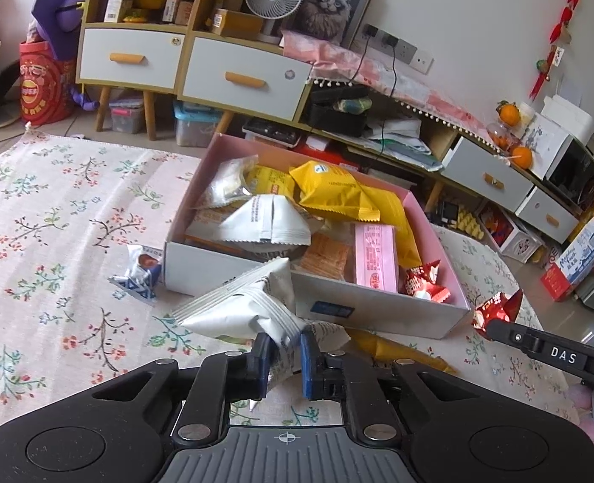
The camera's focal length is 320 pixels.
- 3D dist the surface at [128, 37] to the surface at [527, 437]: 112cm
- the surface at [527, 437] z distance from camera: 5cm
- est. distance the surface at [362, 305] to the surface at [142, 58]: 98cm
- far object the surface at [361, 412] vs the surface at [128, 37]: the surface at [128, 37]
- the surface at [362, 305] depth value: 23cm
